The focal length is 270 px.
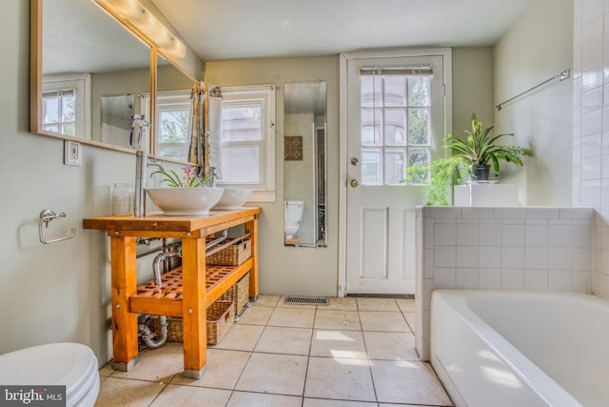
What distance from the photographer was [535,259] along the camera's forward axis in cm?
131

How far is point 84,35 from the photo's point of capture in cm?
124

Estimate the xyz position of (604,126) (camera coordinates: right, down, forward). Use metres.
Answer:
(1.33, -0.34, 1.20)

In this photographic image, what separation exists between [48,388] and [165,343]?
1004 mm

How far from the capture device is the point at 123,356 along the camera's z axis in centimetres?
131

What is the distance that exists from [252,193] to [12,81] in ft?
5.08

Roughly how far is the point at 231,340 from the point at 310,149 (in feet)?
5.00

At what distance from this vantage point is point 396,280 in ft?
7.43

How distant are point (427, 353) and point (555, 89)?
1.64m

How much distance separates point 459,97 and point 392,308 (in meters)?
1.78

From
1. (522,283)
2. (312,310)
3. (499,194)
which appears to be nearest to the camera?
(522,283)

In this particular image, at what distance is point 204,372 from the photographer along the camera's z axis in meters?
1.31

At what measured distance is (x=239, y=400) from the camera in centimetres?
114

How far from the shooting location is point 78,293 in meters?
1.22

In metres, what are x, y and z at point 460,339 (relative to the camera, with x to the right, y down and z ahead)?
(0.60, 0.53, 1.05)

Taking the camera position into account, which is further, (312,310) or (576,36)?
(312,310)

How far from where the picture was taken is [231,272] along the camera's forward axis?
68.9 inches

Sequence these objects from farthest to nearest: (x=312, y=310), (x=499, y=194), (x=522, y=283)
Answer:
(x=312, y=310) → (x=499, y=194) → (x=522, y=283)

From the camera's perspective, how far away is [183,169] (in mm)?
1989

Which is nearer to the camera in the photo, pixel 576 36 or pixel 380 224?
pixel 576 36

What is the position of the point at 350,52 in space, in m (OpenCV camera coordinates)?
(0.38, -1.25, 2.25)

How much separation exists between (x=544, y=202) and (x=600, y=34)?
87 centimetres

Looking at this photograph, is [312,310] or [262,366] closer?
[262,366]
